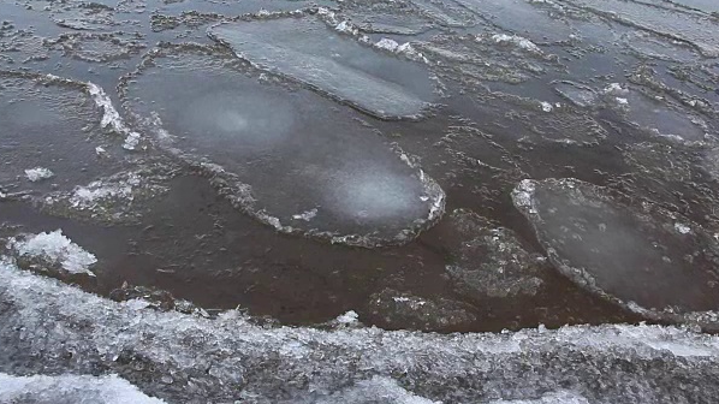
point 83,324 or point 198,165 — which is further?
point 198,165

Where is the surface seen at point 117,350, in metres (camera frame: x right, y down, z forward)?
(-1.80, 1.10, 4.31)

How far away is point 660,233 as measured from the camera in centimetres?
591

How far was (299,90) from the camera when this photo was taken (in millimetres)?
7600

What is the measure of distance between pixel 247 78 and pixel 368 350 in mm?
4553

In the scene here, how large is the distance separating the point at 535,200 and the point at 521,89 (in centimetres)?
265

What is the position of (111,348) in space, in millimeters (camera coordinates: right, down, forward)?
(-1846, 1087, 4320)

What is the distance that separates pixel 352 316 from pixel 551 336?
166 cm

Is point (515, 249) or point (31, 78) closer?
point (515, 249)

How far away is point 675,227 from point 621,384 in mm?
2328

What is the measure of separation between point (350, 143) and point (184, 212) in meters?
2.10

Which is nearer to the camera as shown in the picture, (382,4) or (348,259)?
(348,259)

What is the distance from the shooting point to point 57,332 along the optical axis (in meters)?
4.39

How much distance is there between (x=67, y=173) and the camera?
5.85 meters

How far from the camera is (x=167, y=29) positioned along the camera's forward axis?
875 cm

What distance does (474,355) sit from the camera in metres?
4.56

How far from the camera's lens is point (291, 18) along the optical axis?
31.2ft

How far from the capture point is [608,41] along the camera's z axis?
994cm

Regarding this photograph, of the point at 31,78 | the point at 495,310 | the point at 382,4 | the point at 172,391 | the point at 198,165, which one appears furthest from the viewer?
the point at 382,4

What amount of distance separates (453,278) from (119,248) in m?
2.99

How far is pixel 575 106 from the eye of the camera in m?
7.92

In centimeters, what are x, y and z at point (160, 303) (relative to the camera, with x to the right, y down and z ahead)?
(-162, 83, 473)

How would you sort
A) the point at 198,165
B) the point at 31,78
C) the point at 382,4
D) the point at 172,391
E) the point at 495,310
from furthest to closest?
the point at 382,4
the point at 31,78
the point at 198,165
the point at 495,310
the point at 172,391
